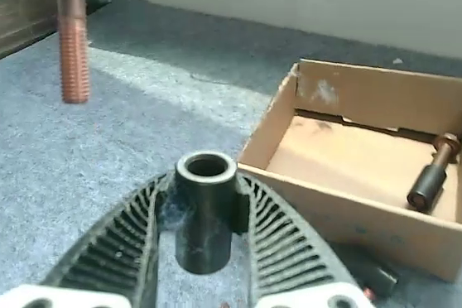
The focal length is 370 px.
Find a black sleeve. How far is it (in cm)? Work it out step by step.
Location: (204, 209)
Edge pixels: (208, 150), (213, 272)
Size in the image = √((213 - 208)² + (272 - 150)²) = 122 px
Physical size ≈ 3.9 cm
Depth = focal length × physical size / size in the image = 370 × 3.9 / 122 = 11.8 cm
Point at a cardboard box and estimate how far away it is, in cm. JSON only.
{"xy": [350, 204], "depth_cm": 23.7}
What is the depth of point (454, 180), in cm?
29.6
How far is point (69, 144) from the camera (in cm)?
40.8
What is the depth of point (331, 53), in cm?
47.6
